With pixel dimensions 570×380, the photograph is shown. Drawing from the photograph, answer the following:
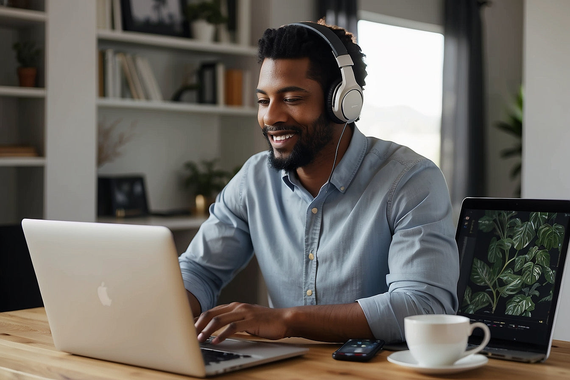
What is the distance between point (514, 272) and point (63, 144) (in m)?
2.43

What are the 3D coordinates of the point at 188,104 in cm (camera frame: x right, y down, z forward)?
(-53, -47, 365)

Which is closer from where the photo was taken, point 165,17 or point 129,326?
point 129,326

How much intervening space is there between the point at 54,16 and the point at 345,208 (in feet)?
6.96

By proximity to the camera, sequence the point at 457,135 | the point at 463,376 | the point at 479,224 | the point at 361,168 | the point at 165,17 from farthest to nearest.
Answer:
1. the point at 457,135
2. the point at 165,17
3. the point at 361,168
4. the point at 479,224
5. the point at 463,376

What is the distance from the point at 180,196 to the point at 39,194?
96 cm

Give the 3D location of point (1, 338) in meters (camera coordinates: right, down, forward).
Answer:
(-0.55, 0.29, 1.29)

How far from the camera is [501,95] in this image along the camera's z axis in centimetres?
563

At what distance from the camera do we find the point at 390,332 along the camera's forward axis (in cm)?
127

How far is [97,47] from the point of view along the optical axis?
11.7 ft

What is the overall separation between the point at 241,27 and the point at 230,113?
50 cm

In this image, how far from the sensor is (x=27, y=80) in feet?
10.2

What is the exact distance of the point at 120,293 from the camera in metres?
1.02

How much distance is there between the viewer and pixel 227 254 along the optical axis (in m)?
1.70

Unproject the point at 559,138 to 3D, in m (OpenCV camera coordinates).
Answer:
(1.19, -0.23, 2.88)

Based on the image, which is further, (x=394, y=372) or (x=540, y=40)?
(x=540, y=40)

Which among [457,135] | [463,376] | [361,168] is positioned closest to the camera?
[463,376]

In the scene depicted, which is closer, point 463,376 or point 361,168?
point 463,376

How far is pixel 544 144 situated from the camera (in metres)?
2.93

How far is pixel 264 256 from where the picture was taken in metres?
1.67

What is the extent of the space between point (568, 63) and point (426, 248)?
1874 mm

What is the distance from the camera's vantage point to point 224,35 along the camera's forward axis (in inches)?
152

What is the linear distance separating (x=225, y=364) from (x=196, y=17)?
3.01 m
